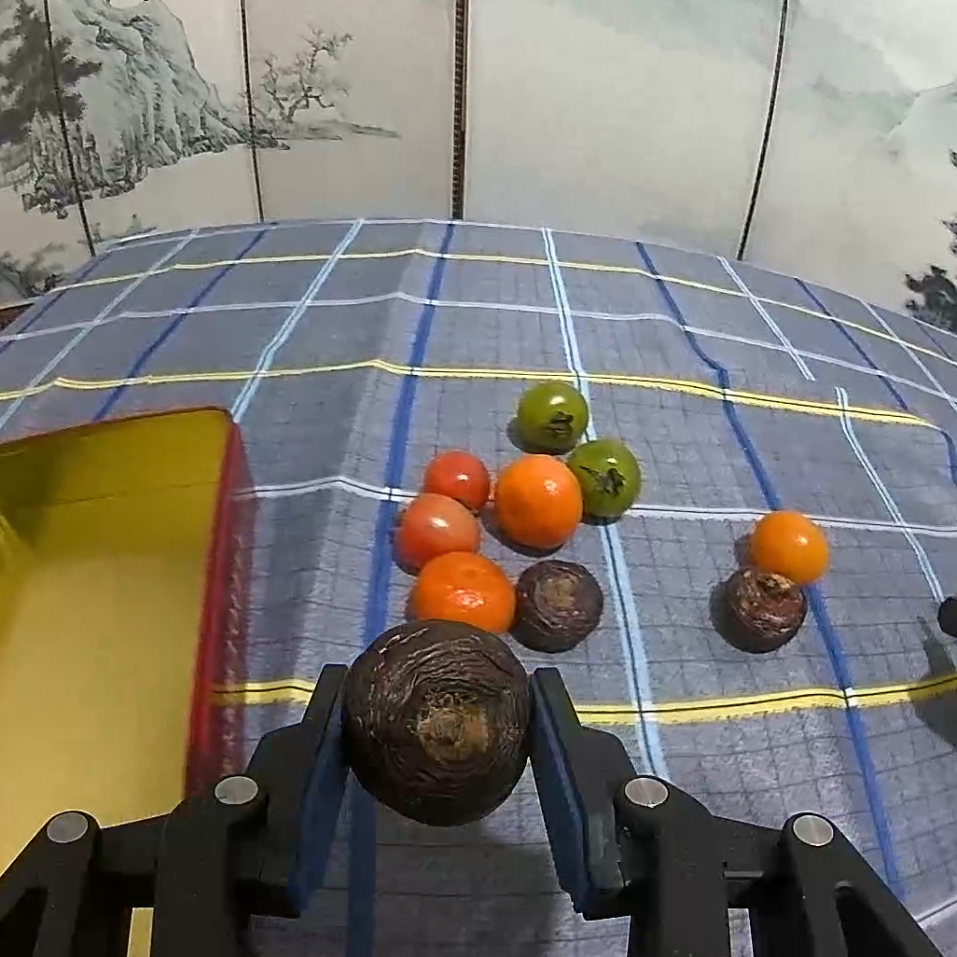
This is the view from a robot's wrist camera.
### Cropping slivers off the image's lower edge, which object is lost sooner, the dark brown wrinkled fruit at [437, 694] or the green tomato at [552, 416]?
the dark brown wrinkled fruit

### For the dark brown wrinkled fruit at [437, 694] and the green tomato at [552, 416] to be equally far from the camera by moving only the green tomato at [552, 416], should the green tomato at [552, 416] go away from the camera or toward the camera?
toward the camera

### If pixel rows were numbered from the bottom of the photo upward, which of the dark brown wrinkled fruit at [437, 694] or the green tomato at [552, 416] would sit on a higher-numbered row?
the green tomato

